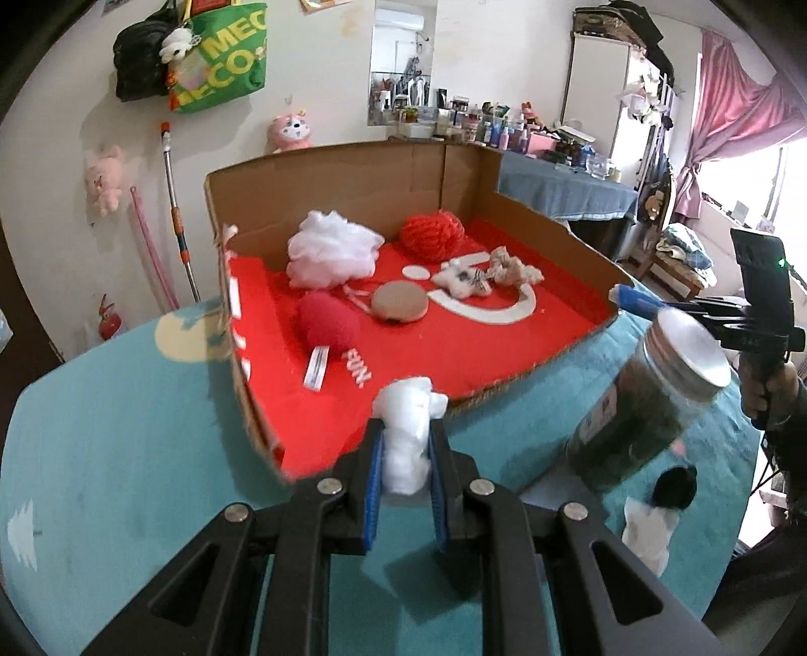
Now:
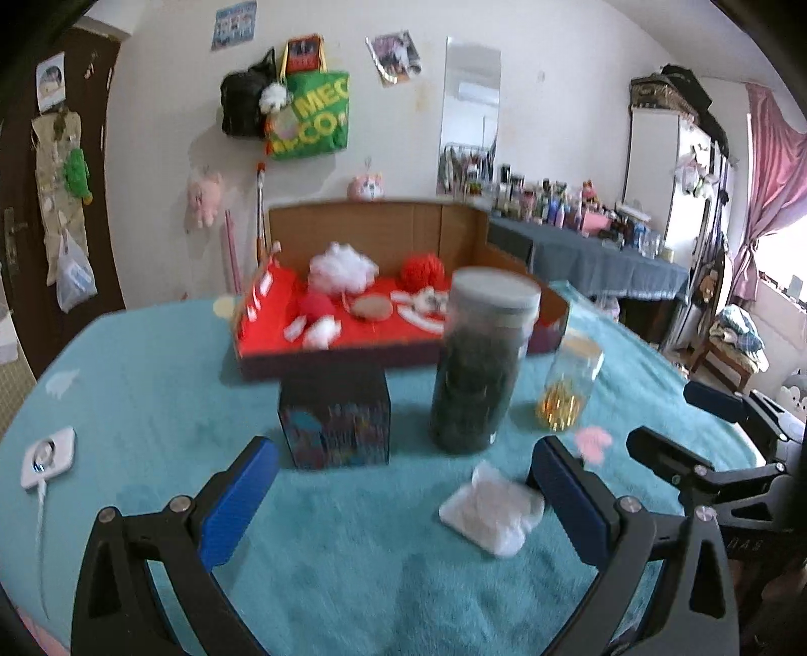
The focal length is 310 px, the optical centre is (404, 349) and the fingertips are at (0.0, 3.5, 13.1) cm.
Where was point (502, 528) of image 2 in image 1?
[662, 554]
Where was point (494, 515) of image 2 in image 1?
[653, 547]
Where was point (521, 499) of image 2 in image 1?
[660, 520]
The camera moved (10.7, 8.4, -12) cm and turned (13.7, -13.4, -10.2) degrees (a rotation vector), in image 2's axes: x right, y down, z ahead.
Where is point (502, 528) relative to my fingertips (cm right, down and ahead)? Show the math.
In image 1: (662, 554)
Lens distortion: too large to triangulate
Depth ~ 16.0 cm
Right of the camera ~ 6.0 cm
Down from the camera ~ 10.9 cm
Offset = (right, down, depth) - fingertips = (6.0, 10.9, 16.0) - (0.0, 3.5, 13.1) = (6.0, 7.4, 2.9) cm
Between the fingers? no
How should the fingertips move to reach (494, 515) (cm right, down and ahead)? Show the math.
In image 1: (653, 547)
Lens distortion: too large to triangulate
Depth ~ 17.0 cm
Right of the camera ~ 5.7 cm
Down from the camera ~ 10.5 cm
Offset = (right, down, depth) - fingertips = (5.7, 10.5, 17.0) - (0.0, 3.5, 13.1) = (5.7, 7.0, 3.9) cm
Between the fingers? no
